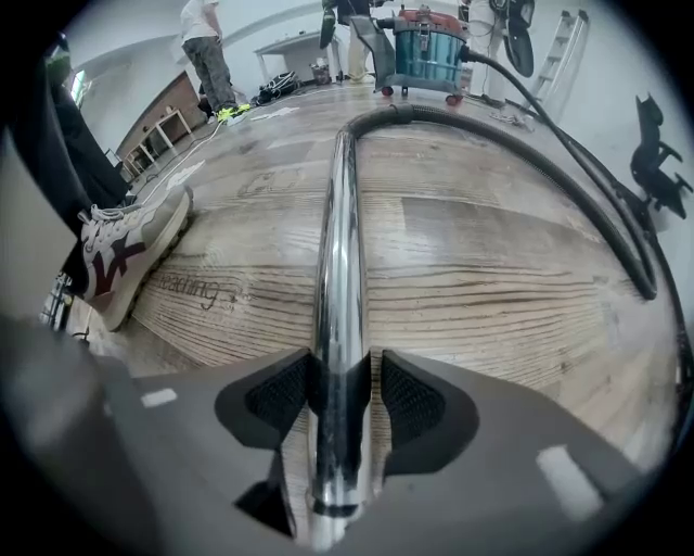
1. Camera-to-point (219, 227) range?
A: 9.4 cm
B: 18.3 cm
B
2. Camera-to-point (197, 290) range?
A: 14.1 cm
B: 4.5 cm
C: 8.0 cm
A
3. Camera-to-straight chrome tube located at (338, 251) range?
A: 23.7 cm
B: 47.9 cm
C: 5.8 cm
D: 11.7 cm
D
